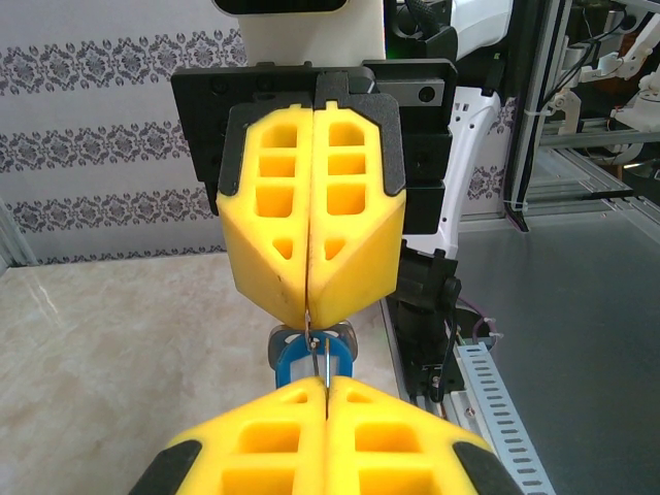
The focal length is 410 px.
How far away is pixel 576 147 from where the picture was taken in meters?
1.135

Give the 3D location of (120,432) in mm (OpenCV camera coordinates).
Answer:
(-242, 217, 479)

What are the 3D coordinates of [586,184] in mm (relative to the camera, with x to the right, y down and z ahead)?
(595, -151, 908)

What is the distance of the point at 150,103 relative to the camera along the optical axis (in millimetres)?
695

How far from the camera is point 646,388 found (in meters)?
0.477

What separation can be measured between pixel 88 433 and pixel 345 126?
1.731ft

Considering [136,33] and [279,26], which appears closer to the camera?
[279,26]

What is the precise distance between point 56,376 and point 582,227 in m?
0.915

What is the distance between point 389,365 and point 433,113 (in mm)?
434

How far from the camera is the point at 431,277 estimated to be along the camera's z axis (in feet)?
1.520

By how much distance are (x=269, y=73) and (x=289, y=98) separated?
12 mm

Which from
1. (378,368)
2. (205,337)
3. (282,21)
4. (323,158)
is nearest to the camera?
(323,158)

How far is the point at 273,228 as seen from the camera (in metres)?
0.102

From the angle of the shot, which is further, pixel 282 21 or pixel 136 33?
pixel 136 33

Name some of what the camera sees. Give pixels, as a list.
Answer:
- blue-headed silver key (294, 361)

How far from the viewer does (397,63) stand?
0.483 ft

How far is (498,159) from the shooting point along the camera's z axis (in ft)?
2.483

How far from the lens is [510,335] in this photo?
559 mm
